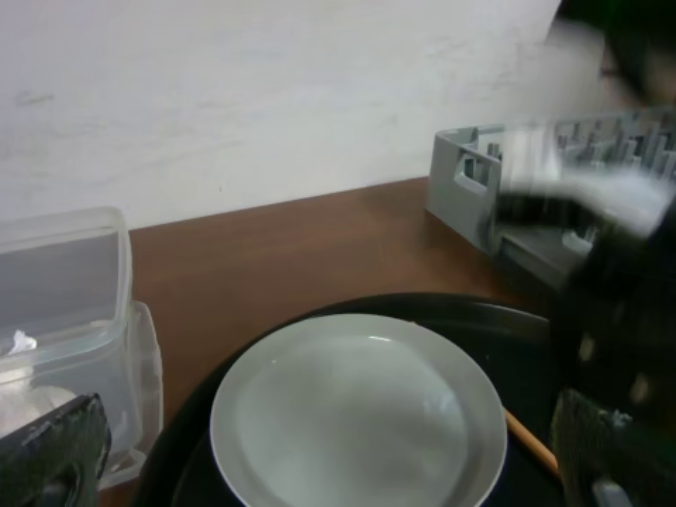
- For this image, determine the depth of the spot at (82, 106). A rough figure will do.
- Around 20 inches
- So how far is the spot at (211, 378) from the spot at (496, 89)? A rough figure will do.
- Around 25 inches
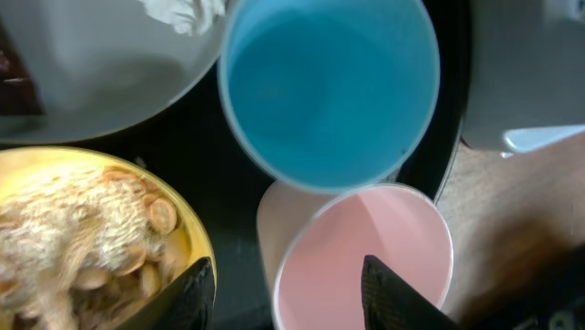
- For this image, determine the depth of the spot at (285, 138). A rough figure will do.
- Around 7 inches
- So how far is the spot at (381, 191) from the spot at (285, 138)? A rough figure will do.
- Around 3 inches
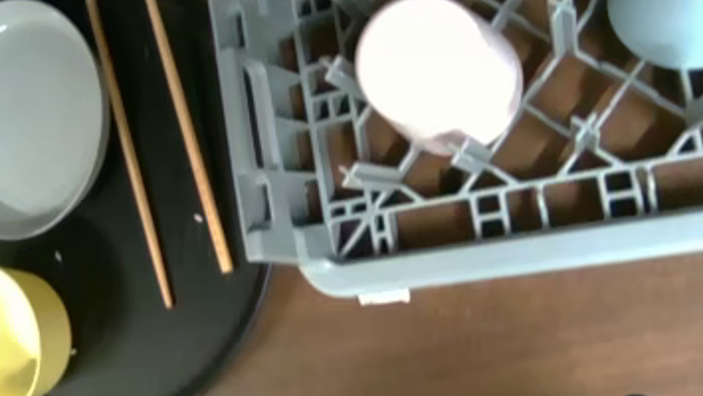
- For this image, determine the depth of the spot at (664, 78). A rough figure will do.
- Around 14 inches
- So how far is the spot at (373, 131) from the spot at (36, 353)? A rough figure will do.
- Around 11 inches
